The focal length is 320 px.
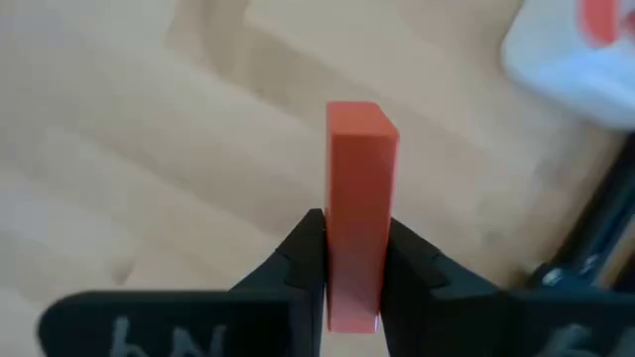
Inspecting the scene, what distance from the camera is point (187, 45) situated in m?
0.26

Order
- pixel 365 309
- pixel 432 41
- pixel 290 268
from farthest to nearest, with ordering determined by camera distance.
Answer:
pixel 432 41, pixel 365 309, pixel 290 268

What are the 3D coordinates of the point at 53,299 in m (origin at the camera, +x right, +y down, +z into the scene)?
(-0.220, 0.103, 0.269)

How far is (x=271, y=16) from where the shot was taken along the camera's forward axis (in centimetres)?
25.3

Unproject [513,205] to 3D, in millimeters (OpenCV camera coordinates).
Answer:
(163, 23, 262)

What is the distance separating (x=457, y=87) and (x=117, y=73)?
27.3 centimetres

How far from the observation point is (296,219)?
0.26 metres

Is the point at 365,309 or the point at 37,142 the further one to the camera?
the point at 37,142

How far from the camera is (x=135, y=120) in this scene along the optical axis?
25.9 centimetres

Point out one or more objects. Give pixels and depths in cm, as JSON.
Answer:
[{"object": "red block", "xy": [359, 188], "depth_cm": 7.6}]

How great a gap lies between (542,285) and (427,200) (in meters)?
0.11

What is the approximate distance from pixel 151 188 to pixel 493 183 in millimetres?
279

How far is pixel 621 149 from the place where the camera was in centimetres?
25.7

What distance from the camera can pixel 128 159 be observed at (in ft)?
0.86

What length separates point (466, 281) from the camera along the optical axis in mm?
63

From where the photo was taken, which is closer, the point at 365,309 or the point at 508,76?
the point at 365,309

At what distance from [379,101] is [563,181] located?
0.16m

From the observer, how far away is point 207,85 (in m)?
0.26
